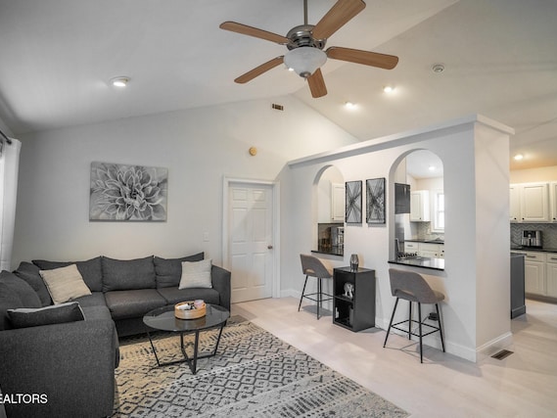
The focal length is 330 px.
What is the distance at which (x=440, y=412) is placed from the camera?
2306mm

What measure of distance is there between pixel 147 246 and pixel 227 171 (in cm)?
161

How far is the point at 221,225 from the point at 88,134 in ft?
7.01

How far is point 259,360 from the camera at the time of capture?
10.1 ft

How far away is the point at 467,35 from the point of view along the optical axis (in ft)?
11.3

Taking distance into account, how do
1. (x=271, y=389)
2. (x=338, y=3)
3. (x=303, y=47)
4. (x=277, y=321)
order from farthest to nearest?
1. (x=277, y=321)
2. (x=271, y=389)
3. (x=303, y=47)
4. (x=338, y=3)

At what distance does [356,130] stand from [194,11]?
182 inches

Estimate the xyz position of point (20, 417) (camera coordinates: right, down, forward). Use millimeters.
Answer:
(-1479, 1193, 1848)

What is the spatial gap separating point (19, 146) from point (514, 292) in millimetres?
6208

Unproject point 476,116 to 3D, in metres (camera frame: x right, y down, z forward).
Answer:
(1.85, -0.87, 3.11)

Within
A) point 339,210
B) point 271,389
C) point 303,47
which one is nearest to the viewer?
point 303,47

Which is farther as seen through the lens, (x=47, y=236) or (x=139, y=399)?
(x=47, y=236)

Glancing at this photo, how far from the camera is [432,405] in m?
2.39

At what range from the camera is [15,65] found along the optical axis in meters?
2.16

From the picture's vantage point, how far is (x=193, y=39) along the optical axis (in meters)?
2.49

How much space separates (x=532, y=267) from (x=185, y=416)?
229 inches

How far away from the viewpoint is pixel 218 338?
124 inches

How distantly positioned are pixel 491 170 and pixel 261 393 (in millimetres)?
3036

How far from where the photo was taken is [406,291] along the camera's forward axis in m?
3.35

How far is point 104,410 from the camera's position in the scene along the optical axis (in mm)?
2064

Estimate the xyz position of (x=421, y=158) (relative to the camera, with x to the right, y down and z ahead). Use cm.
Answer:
(285, -102, 662)

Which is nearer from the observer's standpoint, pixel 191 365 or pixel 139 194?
pixel 191 365

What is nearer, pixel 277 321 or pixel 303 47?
pixel 303 47
